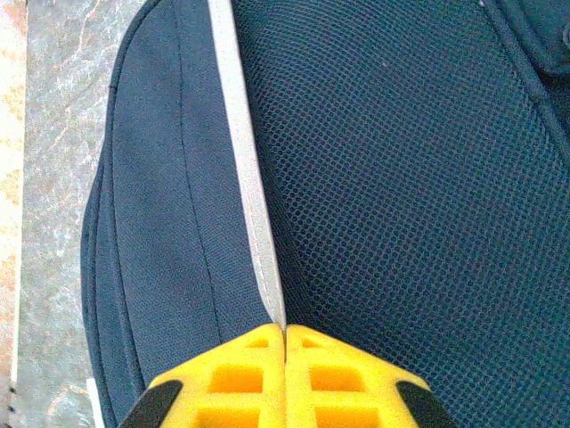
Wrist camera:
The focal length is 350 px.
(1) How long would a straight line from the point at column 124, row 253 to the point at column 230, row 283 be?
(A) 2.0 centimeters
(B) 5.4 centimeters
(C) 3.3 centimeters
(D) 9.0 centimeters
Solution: (B) 5.4 centimeters
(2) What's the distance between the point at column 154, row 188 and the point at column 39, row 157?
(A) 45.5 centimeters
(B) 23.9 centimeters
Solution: (A) 45.5 centimeters
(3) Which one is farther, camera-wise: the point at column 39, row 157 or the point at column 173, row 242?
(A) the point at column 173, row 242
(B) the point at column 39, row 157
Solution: (B) the point at column 39, row 157
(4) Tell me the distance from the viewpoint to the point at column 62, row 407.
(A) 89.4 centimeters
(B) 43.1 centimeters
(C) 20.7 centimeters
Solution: (B) 43.1 centimeters
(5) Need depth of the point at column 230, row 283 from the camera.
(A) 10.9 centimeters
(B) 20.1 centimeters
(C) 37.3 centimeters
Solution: (A) 10.9 centimeters
